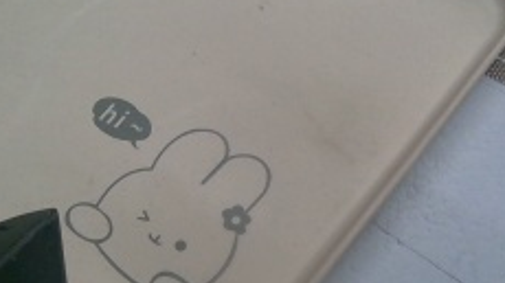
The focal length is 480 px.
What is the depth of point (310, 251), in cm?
18.1
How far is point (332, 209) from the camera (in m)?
0.189
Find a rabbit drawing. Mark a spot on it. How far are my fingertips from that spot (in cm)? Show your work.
Where the fingertips would meet: at (282, 227), depth ≈ 11.2 cm
Rabbit drawing: at (159, 224), depth ≈ 19.0 cm
Forward = object depth - fingertip depth = 19.0 - 11.2 = 7.8 cm
Right of the fingertips ≈ -4.3 cm
Down from the fingertips ≈ 0.4 cm
Total distance = sqrt(forward^2 + right^2 + down^2) = sqrt(7.8^2 + (-4.3)^2 + 0.4^2) = 8.9 cm
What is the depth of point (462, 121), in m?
0.209
